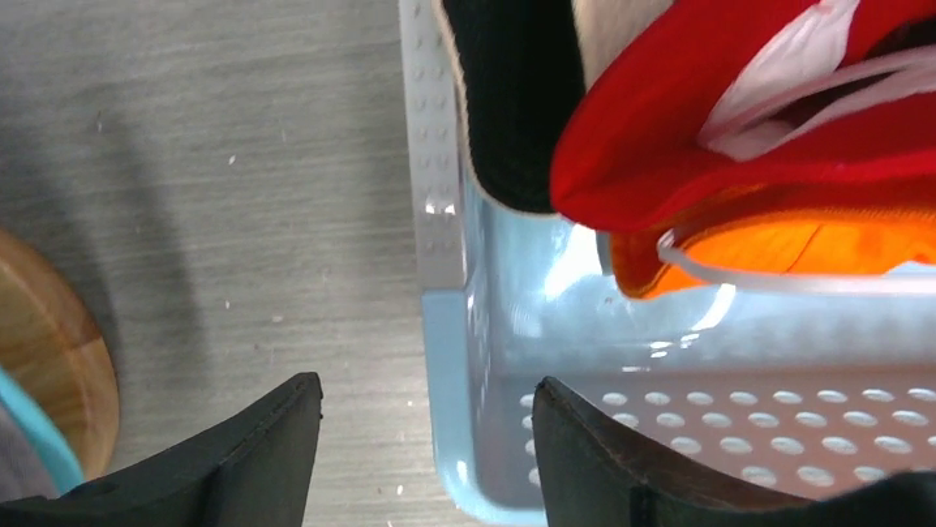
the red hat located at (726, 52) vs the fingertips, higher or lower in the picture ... Higher
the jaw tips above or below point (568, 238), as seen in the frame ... Below
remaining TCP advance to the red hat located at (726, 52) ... 5 cm
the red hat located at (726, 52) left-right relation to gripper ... Right
